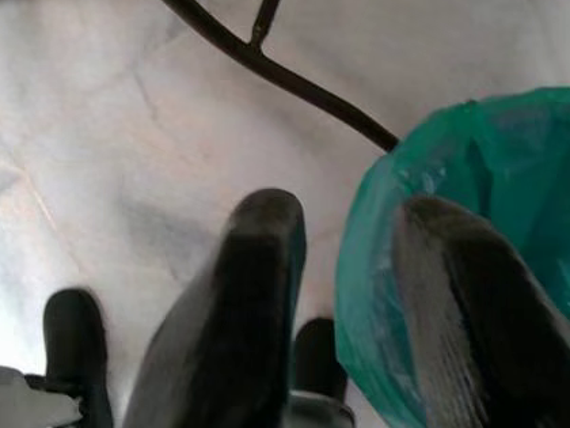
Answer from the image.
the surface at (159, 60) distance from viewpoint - 70.4 cm
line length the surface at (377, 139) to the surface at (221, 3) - 28.3 cm
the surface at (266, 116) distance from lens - 68.1 cm
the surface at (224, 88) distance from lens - 69.0 cm
